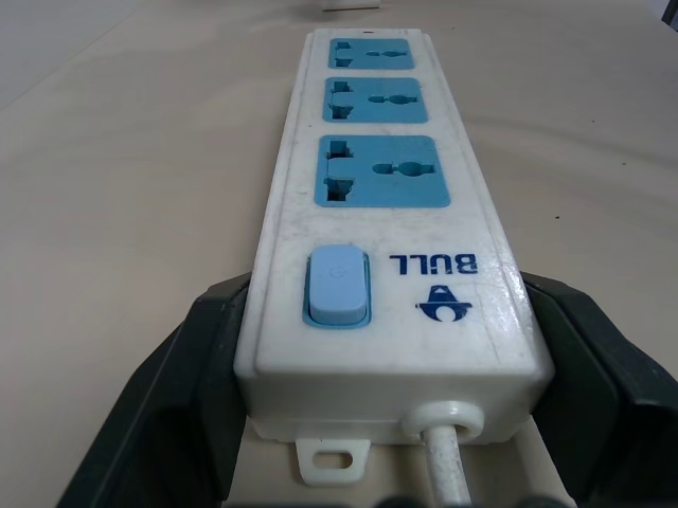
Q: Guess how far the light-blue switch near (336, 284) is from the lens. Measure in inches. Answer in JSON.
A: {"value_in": 3.1}
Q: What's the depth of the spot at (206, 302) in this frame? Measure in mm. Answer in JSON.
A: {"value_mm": 75}
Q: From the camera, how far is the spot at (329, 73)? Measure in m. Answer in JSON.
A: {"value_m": 0.156}
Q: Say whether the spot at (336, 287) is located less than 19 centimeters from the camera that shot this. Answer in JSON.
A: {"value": true}
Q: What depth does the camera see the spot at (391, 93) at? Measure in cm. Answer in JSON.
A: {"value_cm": 14.1}
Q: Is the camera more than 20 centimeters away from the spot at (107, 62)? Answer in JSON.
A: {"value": true}
